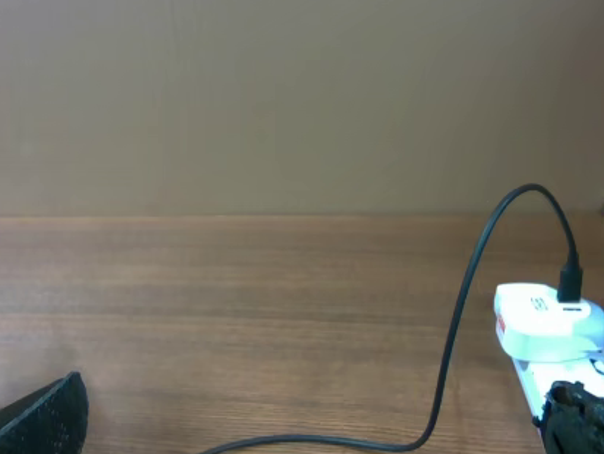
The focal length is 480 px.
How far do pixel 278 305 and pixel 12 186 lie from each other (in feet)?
1.546

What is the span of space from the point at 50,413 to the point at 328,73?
1.755ft

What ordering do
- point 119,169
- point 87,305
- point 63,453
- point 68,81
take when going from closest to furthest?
1. point 63,453
2. point 87,305
3. point 68,81
4. point 119,169

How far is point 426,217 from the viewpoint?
24.21 inches

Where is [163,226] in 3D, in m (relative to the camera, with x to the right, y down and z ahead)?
(-0.185, -0.001, 0.639)

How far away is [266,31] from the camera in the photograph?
0.554m

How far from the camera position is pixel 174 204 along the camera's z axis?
0.667 meters

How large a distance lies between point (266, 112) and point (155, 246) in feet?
0.707

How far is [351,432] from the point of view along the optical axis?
314mm

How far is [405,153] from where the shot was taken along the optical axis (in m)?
0.599

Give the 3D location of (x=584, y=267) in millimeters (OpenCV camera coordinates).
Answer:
(294, 42, 483)

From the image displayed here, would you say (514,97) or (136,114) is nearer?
(514,97)

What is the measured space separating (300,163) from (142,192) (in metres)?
0.226

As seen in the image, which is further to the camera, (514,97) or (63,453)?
(514,97)

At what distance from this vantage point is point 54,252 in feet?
1.923

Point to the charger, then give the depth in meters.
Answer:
(451, 355), 0.342 meters

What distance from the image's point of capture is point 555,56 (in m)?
0.530

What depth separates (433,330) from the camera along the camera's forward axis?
406 millimetres
